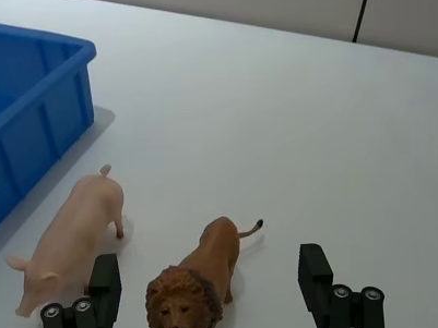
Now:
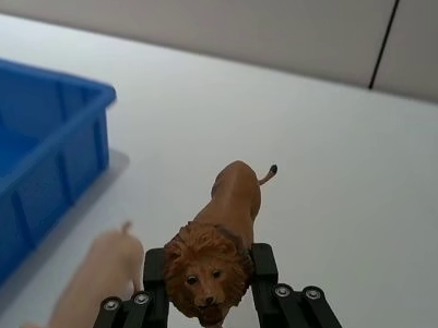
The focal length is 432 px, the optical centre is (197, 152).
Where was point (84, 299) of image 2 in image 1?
[66, 234]
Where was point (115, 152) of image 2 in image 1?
[100, 108]
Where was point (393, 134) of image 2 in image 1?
[374, 83]
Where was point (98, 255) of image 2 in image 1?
[79, 196]
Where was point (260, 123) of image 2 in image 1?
[243, 77]
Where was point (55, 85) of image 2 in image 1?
[37, 44]
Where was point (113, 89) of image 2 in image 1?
[92, 44]
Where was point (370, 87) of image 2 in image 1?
[354, 40]
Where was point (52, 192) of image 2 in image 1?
[38, 144]
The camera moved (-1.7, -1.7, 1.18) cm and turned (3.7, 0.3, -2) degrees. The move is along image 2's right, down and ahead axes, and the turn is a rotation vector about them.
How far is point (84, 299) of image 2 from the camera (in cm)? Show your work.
Same point in image 1: (66, 234)
Lens distortion: small
Corrected for the turn = (66, 234) rotated by (-3.7, -0.3, 2) degrees = (58, 259)
Disparity in y = 259 - 299 = -40 px
Pixels from centre = 259 - 152 = 107 px
Depth = (focal length * move down - pixels from centre * move ahead) / disparity = (432 * (-1.7) - 107 * 1.18) / (-40) = (-734.4 - 126.26) / (-40) = -860.66 / (-40) = 21.5 cm
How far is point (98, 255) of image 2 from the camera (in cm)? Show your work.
Same point in image 1: (79, 196)
Lens distortion: small
Corrected for the turn = (79, 196) rotated by (-3.7, -0.3, 2) degrees = (74, 220)
Disparity in y = 220 - 255 = -35 px
Pixels from centre = 220 - 152 = 68 px
Depth = (focal length * move down - pixels from centre * move ahead) / disparity = (432 * (-1.7) - 68 * 1.18) / (-35) = (-734.4 - 80.24) / (-35) = -814.64 / (-35) = 23.3 cm
